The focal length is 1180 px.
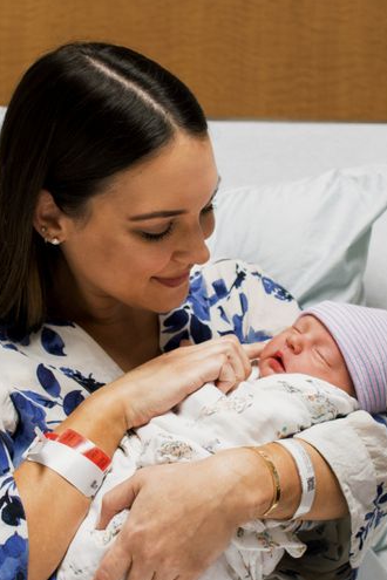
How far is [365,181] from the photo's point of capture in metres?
2.08

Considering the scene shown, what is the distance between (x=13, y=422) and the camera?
4.89 feet

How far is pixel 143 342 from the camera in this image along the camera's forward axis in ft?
5.60

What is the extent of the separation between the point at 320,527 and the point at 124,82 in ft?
2.03

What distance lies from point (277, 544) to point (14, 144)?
1.99 ft

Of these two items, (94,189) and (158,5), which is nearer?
(94,189)

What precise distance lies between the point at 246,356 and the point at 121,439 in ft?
0.67

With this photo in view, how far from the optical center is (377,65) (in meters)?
2.94

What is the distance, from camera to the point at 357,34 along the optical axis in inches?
115

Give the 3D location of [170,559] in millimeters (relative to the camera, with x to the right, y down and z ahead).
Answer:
(-26, 304, 1333)

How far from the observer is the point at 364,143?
2299 mm

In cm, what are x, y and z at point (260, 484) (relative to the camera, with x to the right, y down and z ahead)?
(8, 22, 136)

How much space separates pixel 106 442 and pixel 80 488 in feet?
0.22

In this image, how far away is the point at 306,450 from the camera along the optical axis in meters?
1.40

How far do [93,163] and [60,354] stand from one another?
0.28 m

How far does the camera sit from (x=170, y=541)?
4.35 ft

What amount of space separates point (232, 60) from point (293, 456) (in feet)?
5.75

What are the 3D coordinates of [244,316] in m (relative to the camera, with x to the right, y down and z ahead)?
(0.08, 0.04, 1.78)

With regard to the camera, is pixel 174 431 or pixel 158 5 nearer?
pixel 174 431

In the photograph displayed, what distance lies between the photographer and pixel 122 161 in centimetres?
146
